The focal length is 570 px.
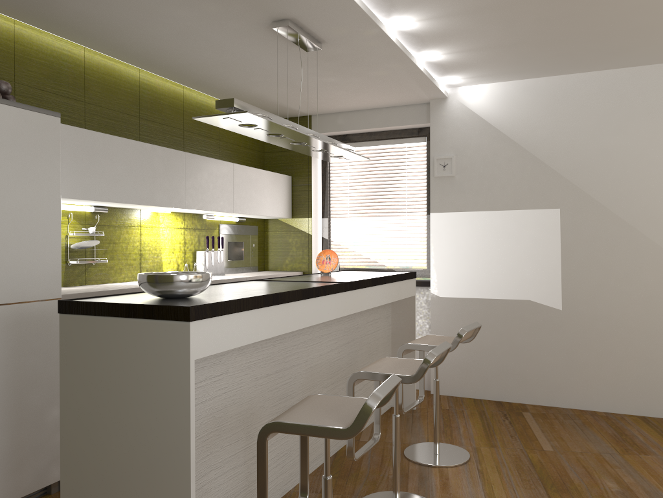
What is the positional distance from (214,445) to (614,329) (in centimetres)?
348

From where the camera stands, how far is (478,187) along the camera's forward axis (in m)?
5.04

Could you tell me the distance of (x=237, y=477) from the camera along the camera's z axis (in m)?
2.70

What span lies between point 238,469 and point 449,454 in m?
1.56

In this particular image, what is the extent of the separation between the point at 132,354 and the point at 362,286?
5.71 ft

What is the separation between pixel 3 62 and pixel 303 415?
9.16 ft

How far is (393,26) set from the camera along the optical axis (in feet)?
12.1

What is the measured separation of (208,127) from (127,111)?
1003 mm

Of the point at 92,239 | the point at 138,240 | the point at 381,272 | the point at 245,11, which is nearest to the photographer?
the point at 245,11

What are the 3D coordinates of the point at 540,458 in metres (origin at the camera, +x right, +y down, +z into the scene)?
(1.33, 1.33, 3.64)

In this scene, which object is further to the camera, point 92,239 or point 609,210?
point 609,210

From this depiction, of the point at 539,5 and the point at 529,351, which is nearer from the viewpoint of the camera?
the point at 539,5

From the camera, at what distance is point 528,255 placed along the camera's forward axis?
4870 mm

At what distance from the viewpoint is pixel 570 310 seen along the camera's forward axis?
4738mm

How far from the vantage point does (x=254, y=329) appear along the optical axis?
2452 millimetres

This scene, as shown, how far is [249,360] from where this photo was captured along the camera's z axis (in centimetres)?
280

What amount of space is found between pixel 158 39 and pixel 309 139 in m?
1.21

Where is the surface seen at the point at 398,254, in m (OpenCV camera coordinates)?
(0.66, 0.05, 5.65)

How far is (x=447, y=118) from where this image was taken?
16.9ft

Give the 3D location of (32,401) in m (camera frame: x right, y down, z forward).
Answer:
(-1.56, 0.80, 3.00)

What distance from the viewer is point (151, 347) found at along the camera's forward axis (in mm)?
2132

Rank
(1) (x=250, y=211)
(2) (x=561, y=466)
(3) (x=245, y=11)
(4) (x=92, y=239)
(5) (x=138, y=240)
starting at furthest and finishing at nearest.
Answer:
(1) (x=250, y=211) > (5) (x=138, y=240) > (4) (x=92, y=239) > (2) (x=561, y=466) > (3) (x=245, y=11)

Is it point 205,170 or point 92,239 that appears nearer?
point 92,239
